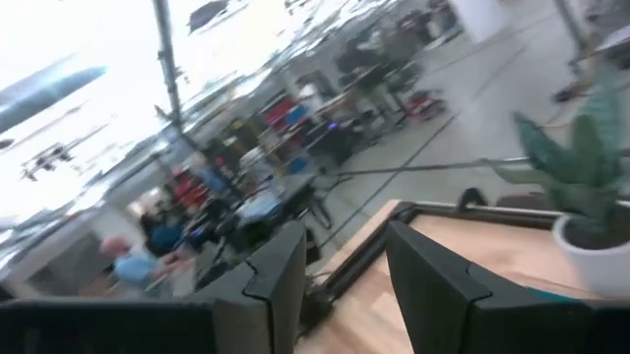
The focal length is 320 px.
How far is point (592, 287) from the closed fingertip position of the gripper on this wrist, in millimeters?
464

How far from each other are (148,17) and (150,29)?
12.9 cm

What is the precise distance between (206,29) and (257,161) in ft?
9.729

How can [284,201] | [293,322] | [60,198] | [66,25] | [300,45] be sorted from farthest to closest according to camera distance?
[300,45], [60,198], [66,25], [284,201], [293,322]

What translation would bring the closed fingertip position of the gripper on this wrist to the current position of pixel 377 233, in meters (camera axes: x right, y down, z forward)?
(0.154, 0.125, 0.754)

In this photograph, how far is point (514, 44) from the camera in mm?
3769

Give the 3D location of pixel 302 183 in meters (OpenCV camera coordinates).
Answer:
(-0.056, 0.014, 1.369)

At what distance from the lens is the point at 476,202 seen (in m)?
0.693

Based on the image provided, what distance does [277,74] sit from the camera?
4116 millimetres

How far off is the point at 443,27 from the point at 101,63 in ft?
13.037

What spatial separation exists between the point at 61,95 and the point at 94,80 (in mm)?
331

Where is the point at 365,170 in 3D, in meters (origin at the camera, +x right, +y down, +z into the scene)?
(0.658, -0.125, 4.276)

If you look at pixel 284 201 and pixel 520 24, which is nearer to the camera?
pixel 284 201

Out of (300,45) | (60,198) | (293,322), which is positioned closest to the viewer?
(293,322)

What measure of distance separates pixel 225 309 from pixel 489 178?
2.679m

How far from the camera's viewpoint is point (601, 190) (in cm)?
33.0

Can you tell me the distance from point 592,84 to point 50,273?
548.5 cm

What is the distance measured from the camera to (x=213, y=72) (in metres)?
3.896

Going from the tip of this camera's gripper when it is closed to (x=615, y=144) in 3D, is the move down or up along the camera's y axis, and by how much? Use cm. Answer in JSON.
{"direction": "up", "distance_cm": 5.8}

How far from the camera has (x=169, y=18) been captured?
3205 millimetres

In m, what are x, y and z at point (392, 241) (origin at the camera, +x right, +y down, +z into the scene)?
(0.024, 0.019, 0.099)

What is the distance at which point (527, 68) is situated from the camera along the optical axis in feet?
11.768

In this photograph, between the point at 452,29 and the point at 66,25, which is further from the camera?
the point at 452,29

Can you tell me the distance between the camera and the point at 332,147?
14.425 ft

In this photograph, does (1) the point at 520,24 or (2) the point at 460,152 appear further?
(1) the point at 520,24

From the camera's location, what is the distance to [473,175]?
8.345 feet

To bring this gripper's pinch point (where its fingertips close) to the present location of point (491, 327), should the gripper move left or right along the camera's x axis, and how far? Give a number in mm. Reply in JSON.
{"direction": "right", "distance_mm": 19}
